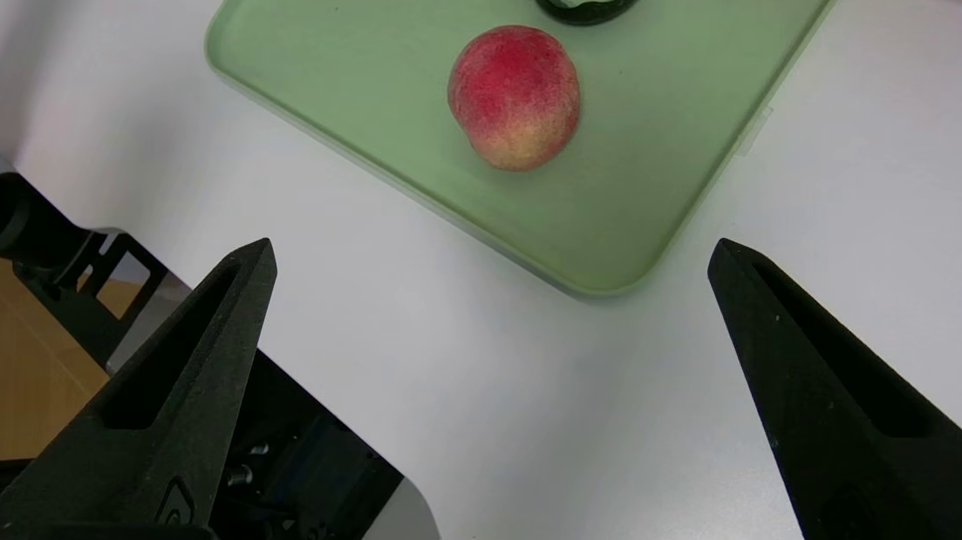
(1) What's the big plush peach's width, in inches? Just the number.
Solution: 2.6
